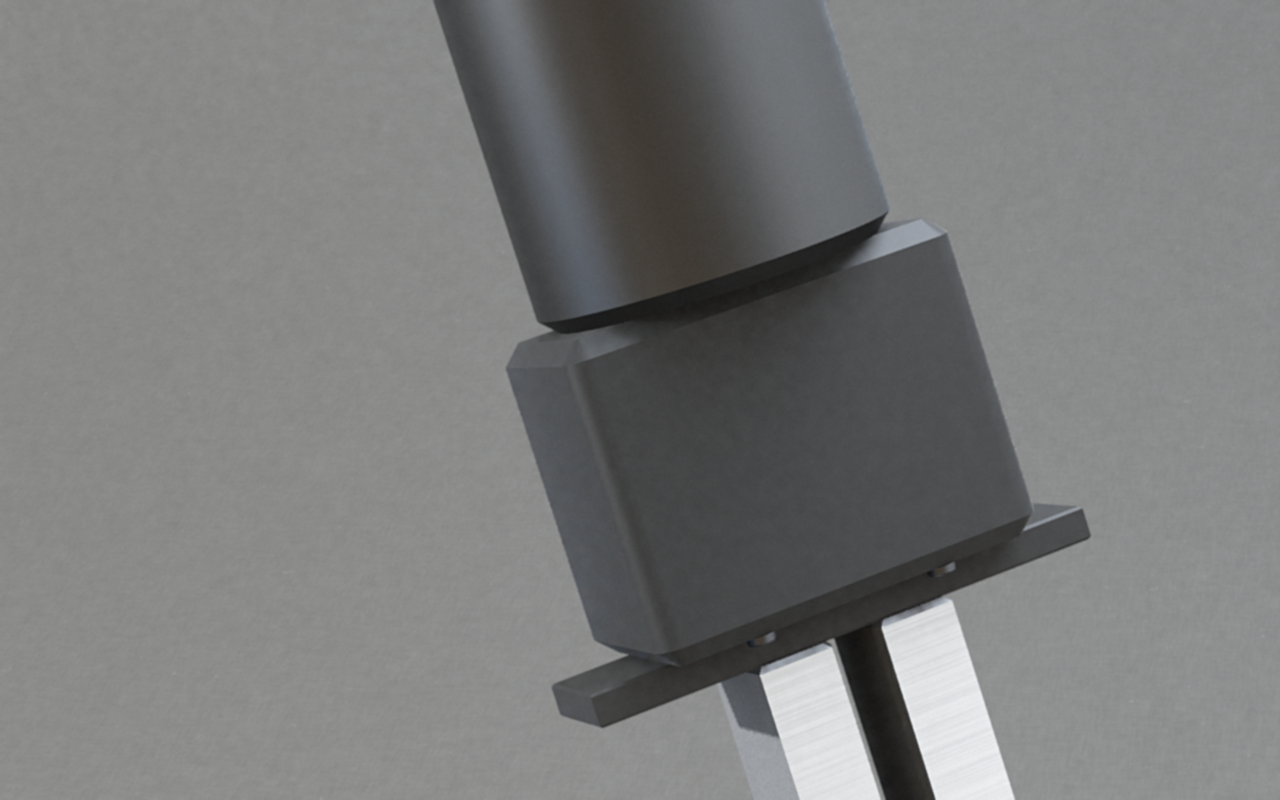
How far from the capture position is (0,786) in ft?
8.81

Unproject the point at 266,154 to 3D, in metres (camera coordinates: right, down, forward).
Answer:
(-0.445, -0.292, 4.032)

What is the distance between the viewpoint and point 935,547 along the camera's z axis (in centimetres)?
56.2

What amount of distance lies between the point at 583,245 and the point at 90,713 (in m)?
2.30

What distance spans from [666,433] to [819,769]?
0.210ft

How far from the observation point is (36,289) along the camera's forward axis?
368.9 centimetres

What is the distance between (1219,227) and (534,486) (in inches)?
33.99

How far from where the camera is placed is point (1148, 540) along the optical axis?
113.93 inches

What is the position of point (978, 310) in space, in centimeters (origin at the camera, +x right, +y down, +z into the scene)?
(33.9, -9.0, 339.2)

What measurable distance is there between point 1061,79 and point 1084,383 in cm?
89.3

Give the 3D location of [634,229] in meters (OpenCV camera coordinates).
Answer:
(-0.001, -0.027, 0.540)

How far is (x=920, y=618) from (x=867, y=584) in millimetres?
15

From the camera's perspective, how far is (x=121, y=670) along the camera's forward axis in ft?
9.34

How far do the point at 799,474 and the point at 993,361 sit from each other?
2.74 meters

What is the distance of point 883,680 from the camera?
0.57 meters

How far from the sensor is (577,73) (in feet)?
1.76

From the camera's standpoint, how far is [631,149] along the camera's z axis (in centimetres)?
53.8

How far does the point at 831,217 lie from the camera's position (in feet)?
1.79
